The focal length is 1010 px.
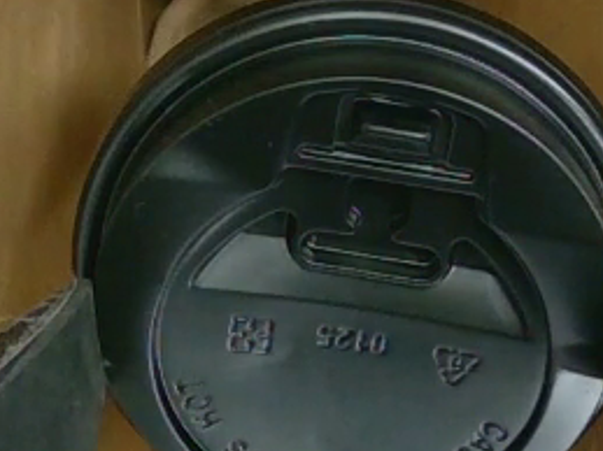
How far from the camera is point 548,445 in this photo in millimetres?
149

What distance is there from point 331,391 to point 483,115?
0.048 meters

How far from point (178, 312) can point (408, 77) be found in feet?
0.156

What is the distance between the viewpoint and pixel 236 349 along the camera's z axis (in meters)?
0.148

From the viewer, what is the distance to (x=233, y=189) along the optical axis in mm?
137

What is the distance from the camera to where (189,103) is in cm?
13.9

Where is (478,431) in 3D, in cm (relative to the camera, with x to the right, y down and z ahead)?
(2.6, 3.1, 14.9)

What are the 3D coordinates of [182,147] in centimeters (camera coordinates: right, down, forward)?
(-1.5, -1.0, 13.5)

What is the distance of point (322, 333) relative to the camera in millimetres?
146

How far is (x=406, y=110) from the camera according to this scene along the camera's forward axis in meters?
0.132

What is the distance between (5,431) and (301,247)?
0.049 metres

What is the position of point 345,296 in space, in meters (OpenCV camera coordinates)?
(0.007, 0.010, 0.143)

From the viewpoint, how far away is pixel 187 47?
5.60 inches

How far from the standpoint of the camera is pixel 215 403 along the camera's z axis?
0.500 feet

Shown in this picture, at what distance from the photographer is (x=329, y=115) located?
13.2 centimetres

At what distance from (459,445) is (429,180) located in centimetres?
4.3
